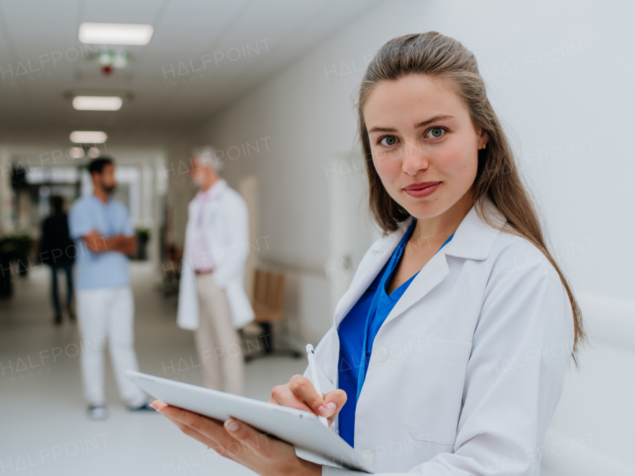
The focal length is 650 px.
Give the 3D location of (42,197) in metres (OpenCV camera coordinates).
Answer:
(-10.59, -1.56, 24.97)

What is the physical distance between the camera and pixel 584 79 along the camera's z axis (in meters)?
3.04

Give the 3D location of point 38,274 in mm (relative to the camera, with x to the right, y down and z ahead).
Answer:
(-7425, 961, 17333)

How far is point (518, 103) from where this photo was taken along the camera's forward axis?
140 inches

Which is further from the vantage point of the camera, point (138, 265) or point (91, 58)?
point (138, 265)

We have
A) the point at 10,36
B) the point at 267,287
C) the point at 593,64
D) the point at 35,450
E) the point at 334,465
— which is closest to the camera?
the point at 334,465

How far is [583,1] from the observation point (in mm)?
2996

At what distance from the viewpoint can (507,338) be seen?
36.5 inches

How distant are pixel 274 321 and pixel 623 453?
16.2 ft

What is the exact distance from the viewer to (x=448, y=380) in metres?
0.99

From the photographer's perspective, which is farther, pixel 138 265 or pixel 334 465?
pixel 138 265

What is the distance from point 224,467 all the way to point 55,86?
6.16 m

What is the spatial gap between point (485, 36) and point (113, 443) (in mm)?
3419

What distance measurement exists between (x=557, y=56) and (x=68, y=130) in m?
11.7

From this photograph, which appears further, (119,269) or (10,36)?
(10,36)

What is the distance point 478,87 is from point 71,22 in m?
5.20

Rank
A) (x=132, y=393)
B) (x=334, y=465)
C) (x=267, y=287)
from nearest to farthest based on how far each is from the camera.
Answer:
(x=334, y=465)
(x=132, y=393)
(x=267, y=287)

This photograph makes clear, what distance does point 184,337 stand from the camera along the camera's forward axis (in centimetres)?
790

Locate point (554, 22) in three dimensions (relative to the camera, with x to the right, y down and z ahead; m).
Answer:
(1.18, -1.08, 3.20)

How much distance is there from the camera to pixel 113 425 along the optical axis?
4.54 metres

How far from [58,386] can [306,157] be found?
3.17 meters

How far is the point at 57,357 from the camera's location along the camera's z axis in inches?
267

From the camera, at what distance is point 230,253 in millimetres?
4486
